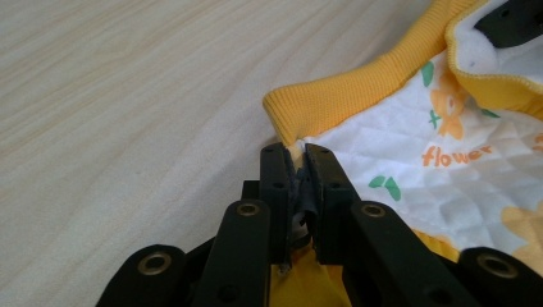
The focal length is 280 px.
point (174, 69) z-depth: 0.139 m
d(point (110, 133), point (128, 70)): 0.034 m
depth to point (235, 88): 0.138 m
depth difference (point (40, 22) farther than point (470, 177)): 0.045 m
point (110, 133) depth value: 0.124 m
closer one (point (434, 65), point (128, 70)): Point (434, 65)
